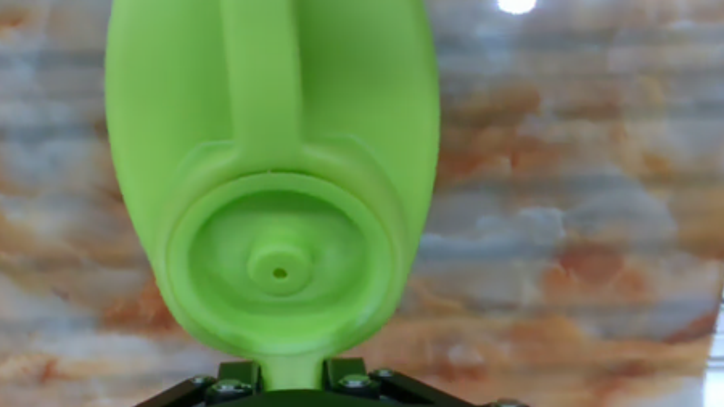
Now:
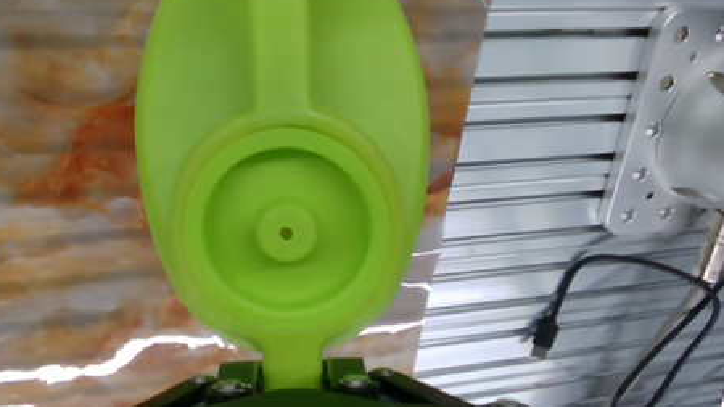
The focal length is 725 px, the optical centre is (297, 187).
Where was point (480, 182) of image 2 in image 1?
out of view
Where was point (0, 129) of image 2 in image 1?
[81, 238]
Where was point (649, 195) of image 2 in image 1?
out of view
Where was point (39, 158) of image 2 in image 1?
[126, 275]
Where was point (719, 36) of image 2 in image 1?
out of view
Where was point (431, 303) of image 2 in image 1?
out of view
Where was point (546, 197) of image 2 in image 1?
out of view
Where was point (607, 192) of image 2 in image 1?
out of view
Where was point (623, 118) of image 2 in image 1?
out of view
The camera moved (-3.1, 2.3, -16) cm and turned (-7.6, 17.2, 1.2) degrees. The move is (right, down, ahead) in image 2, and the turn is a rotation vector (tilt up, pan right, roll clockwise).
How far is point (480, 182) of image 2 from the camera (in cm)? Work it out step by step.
Match in image 1: out of view, so can't triangulate
Depth by eye: about 66.8 cm
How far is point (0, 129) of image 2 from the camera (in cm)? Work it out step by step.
Match in image 1: (81, 238)
Lens distortion: small
Corrected for the turn = (81, 238) rotated by (7.6, -17.2, -1.2) degrees = (-188, 149)
Parallax in x = -188 - 0 = -188 px
Pixels from centre = -188 - 297 = -485 px
Depth = (focal length * move right - pixels from centre * move ahead) / parallax = (725 * (-3.1) - (-485) * (-16)) / (-188) = (-2247.5 - 7760) / (-188) = -10007.5 / (-188) = 53.2 cm
